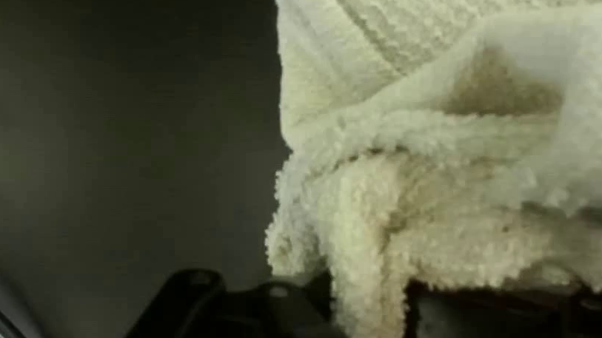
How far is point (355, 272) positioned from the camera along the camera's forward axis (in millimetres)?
125

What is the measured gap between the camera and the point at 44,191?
9.28 inches

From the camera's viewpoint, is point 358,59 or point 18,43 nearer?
point 358,59

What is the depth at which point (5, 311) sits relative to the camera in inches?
11.28

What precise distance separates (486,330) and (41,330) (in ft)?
0.80

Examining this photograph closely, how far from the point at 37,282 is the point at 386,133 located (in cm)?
21.3

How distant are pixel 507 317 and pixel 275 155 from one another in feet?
0.28

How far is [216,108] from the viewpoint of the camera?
18.0 cm

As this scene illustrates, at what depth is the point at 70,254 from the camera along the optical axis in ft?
0.80

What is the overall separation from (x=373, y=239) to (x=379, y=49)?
5.2 cm

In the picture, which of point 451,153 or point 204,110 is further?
point 204,110

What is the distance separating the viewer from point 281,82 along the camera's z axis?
0.514ft

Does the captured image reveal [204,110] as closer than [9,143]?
Yes

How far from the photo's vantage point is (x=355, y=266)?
125mm

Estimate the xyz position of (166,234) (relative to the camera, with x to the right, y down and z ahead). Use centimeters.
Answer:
(-5.4, 2.6, 21.3)

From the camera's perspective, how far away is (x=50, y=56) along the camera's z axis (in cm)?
20.4

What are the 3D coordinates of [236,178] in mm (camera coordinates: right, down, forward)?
(-22, 3, 188)
